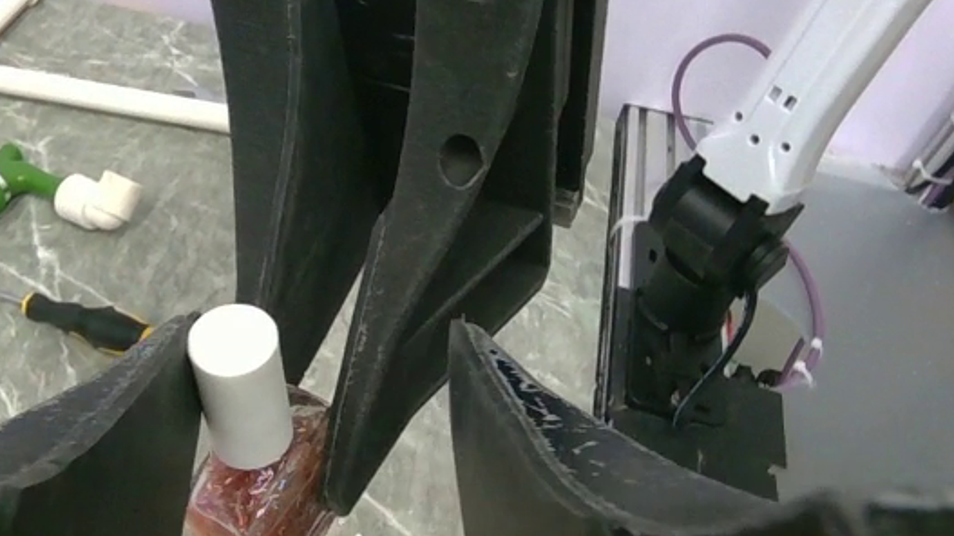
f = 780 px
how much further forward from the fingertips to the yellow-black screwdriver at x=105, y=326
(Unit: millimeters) Approximately 214 millimeters
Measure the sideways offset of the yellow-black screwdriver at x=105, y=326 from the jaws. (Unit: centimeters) Left: 17.2 centimeters
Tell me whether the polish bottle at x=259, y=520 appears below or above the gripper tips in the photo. Below
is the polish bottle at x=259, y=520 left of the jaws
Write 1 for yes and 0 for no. 1
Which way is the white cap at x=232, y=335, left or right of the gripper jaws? Left
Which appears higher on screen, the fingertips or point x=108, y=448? The fingertips
